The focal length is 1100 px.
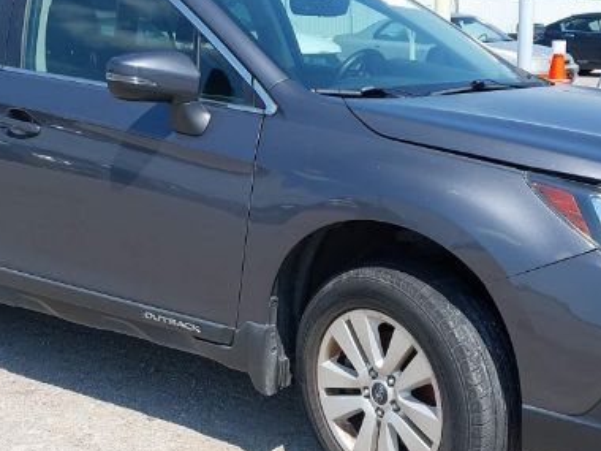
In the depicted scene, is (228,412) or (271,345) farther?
(228,412)

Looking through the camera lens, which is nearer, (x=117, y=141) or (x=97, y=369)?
(x=117, y=141)

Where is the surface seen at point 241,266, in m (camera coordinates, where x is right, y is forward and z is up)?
(-0.20, 3.67, -0.14)

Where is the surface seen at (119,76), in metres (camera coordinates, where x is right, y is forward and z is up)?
(-0.59, 3.62, 0.49)

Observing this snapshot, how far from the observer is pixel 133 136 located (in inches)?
153

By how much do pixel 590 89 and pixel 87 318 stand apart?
86.7 inches

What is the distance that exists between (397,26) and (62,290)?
170cm

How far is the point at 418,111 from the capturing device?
347 centimetres

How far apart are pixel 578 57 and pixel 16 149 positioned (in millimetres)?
22577

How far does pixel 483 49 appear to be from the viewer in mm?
4767

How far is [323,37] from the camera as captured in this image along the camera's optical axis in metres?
4.08

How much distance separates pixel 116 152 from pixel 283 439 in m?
1.22

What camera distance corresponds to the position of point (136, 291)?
398cm

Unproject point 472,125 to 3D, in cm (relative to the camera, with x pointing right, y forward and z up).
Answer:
(52, 335, 30)

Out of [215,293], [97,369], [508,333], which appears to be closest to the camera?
[508,333]

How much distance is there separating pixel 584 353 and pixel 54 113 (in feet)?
7.09

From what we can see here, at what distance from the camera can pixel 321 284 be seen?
3743mm

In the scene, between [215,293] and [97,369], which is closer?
[215,293]

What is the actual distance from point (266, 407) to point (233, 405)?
13 cm

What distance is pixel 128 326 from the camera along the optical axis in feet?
13.3

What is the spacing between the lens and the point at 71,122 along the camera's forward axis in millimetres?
4059

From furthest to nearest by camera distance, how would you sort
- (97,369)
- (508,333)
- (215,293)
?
(97,369) → (215,293) → (508,333)

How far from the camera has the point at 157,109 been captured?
3836 millimetres
